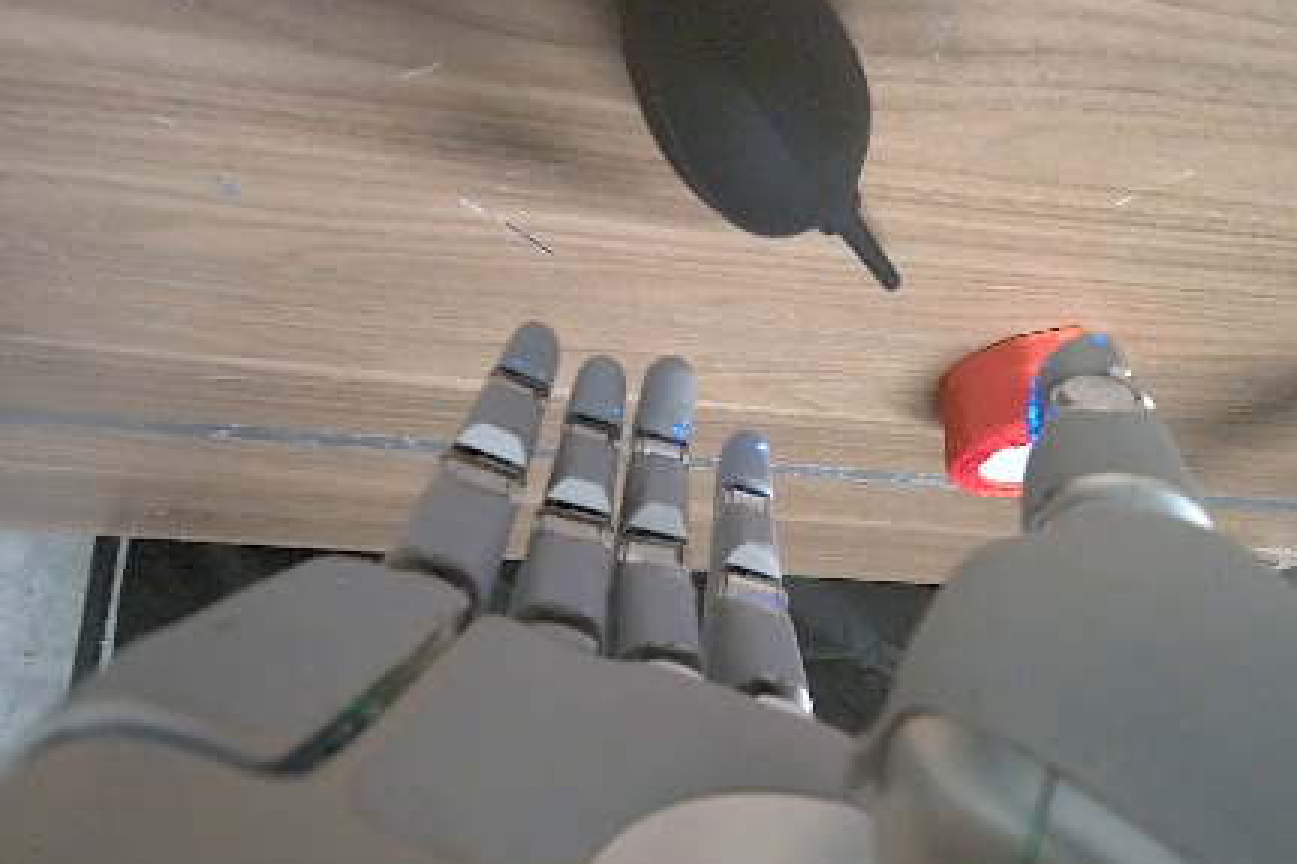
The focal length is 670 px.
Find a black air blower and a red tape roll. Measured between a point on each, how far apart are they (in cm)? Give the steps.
Black air blower: at (738, 79), depth ≈ 14.7 cm
Red tape roll: at (1009, 419), depth ≈ 30.7 cm
Difference across the image ≈ 13.5 cm
Depth difference = 30.7 − 14.7 = 16.0 cm
Straight-line distance = √(difference across the image² + depth difference²) = √(13.5² + 16.0²) = 20.9 cm
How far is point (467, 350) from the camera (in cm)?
32.8
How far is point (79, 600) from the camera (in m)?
0.76
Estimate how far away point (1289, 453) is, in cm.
42.4
